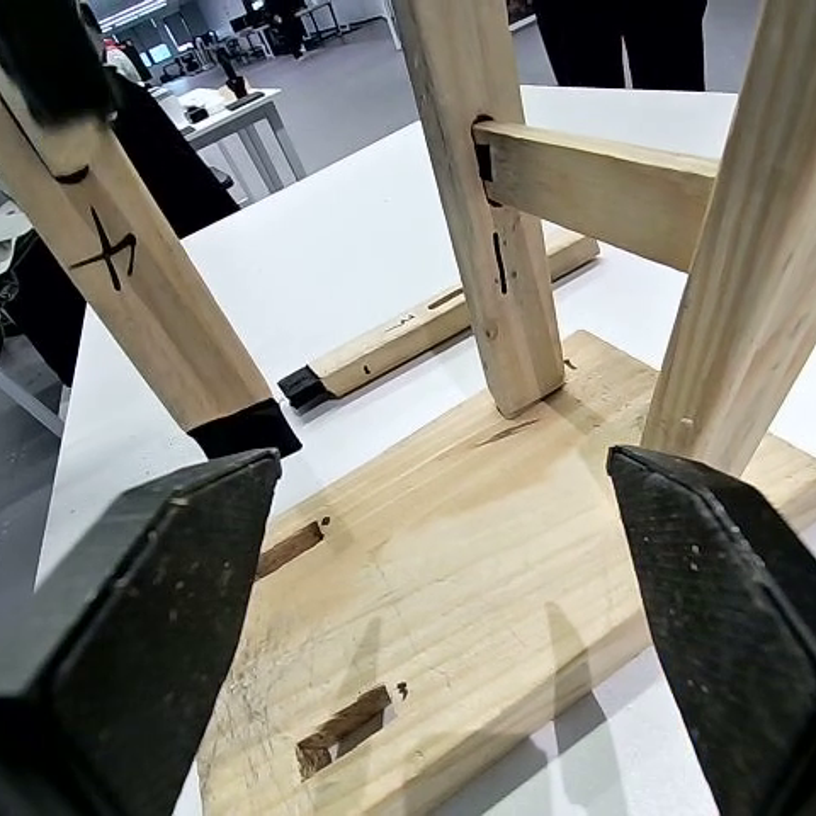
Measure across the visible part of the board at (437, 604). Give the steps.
Physical size ≈ 13.7 cm
Edge pixels: (355, 472), (521, 739)
Size in the image = √((521 − 355)² + (739 − 472)²) = 314 px
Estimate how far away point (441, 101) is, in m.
0.169
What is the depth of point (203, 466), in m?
0.089
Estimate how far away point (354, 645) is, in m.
0.193
